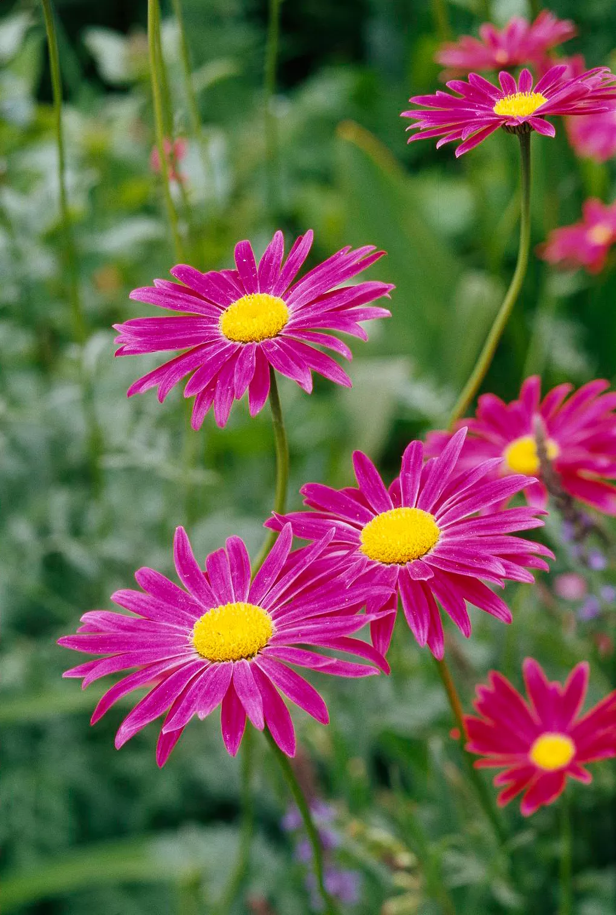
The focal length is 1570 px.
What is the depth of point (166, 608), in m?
0.354
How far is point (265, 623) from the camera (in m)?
0.341
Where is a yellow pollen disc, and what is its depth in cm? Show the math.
Pixel: (233, 631)
Opposite edges: (192, 641), (272, 622)
Apparent span = √((272 - 192)² + (641 - 622)²) = 82 px
Physical span ≈ 1.8 cm
Depth = focal length · physical span / apparent span = 1570 · 1.8 / 82 = 34.5 cm
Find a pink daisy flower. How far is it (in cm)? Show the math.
Pixel: (226, 640)
Opposite edges: (67, 674), (372, 613)
Apparent span = √((372 - 67)² + (674 - 613)²) = 311 px
Physical span ≈ 6.7 cm
Depth = focal length · physical span / apparent span = 1570 · 6.7 / 311 = 33.8 cm
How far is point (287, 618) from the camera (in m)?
0.343
